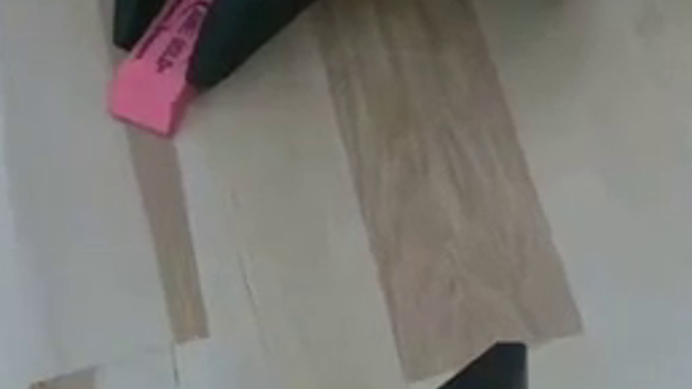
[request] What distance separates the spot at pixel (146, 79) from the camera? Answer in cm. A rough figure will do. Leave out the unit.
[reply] 26
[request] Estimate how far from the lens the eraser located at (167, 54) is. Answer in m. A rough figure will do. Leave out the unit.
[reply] 0.26
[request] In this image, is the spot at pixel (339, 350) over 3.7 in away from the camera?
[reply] yes
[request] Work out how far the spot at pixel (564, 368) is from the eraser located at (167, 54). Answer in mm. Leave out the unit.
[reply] 138
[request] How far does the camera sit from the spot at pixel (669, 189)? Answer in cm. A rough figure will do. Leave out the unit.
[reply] 22
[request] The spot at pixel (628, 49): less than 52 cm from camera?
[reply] yes
